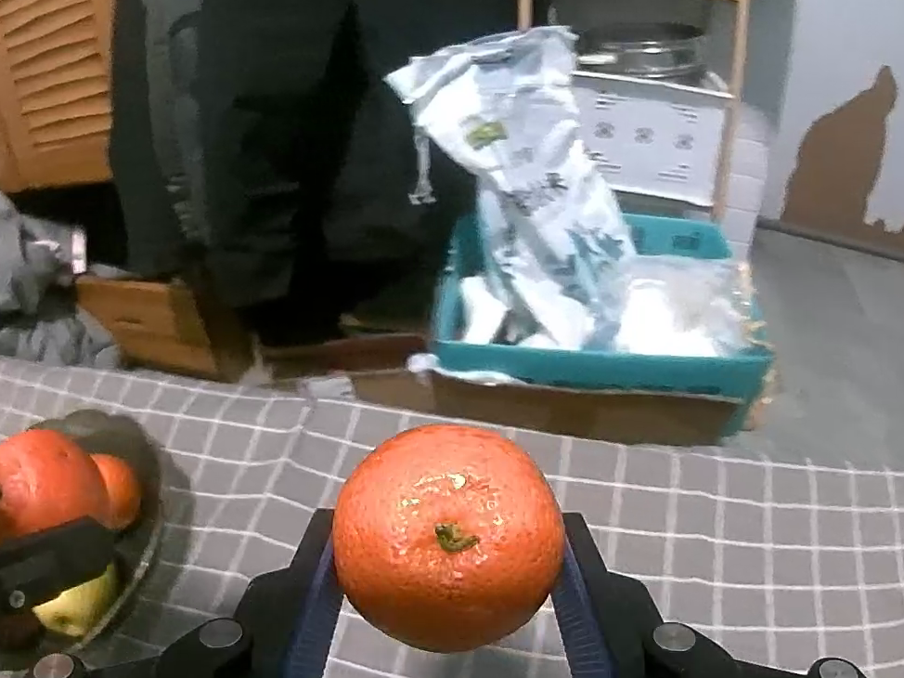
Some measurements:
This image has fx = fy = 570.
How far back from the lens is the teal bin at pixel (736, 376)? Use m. The depth is 0.528 m.
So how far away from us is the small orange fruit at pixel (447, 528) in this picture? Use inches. It's about 3.6 in away.
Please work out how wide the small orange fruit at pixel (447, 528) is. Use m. Roughly 0.041 m.
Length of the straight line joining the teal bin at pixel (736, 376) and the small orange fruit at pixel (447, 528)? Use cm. Approximately 52.7 cm.
